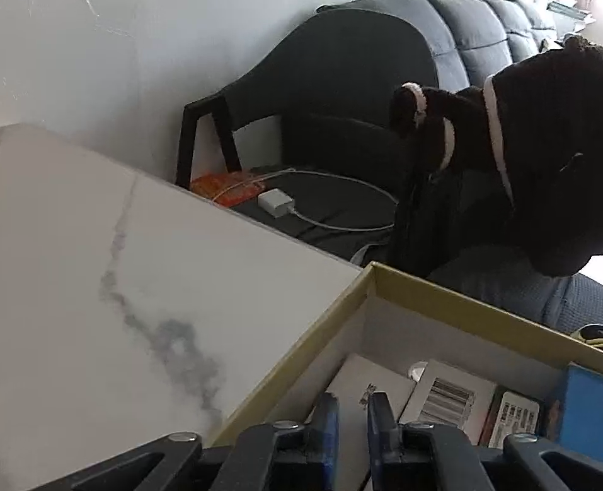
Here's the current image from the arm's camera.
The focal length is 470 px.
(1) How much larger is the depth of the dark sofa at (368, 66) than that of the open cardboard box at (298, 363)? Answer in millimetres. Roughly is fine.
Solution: 797mm
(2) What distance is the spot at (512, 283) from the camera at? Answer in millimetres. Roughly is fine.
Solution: 775mm
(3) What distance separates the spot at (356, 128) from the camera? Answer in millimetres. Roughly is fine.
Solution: 1037mm
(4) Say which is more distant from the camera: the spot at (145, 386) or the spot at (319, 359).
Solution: the spot at (145, 386)
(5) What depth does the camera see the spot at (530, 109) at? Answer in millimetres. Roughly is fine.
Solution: 669mm
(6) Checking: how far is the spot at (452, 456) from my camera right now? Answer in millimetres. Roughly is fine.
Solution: 76mm
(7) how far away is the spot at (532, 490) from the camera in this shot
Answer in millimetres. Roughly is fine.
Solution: 65mm
